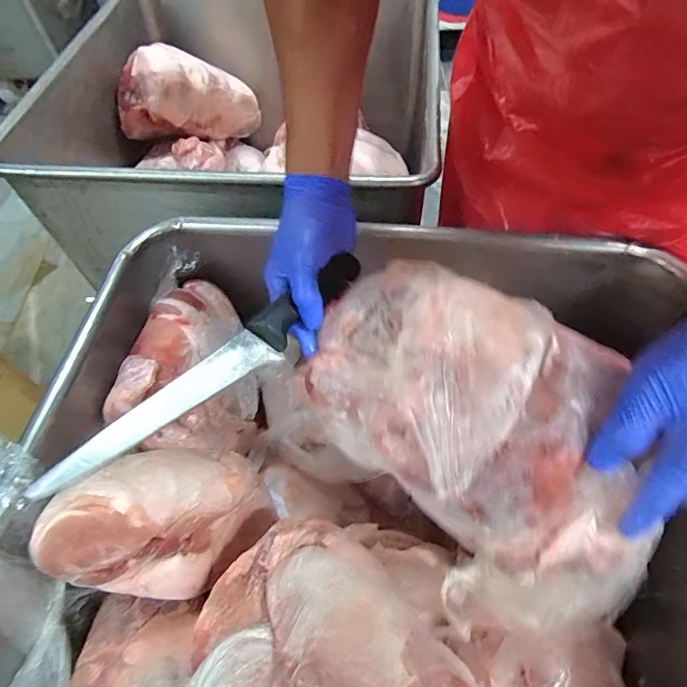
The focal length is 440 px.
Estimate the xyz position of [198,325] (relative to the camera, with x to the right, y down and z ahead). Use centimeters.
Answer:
(-18.3, -2.3, 55.3)

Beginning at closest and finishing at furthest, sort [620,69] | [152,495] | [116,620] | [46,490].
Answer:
[620,69]
[46,490]
[152,495]
[116,620]

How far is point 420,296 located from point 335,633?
0.900 feet

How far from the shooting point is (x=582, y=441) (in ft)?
0.948

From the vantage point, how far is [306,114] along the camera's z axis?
1.267ft

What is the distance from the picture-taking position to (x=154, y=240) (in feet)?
1.800

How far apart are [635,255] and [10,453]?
2.154 feet

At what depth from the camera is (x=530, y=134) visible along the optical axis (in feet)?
1.626

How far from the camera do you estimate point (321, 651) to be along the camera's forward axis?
0.345 m

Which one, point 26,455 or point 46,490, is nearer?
point 46,490

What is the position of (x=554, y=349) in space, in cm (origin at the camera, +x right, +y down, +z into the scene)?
(14.7, 0.4, 30.6)

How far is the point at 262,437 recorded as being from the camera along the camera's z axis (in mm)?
672

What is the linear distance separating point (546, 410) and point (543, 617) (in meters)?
0.196

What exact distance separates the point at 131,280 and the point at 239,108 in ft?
2.146

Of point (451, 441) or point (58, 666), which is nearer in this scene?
point (451, 441)

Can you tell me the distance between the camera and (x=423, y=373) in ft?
1.083

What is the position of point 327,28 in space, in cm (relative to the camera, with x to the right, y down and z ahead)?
(-1.3, -25.3, 35.5)

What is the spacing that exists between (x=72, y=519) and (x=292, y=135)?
386mm

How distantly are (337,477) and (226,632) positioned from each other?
285 mm

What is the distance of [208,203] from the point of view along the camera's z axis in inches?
24.90

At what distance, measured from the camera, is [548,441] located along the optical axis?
29.2 centimetres

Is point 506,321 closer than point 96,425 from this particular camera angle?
Yes

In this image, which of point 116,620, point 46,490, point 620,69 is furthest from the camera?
point 116,620
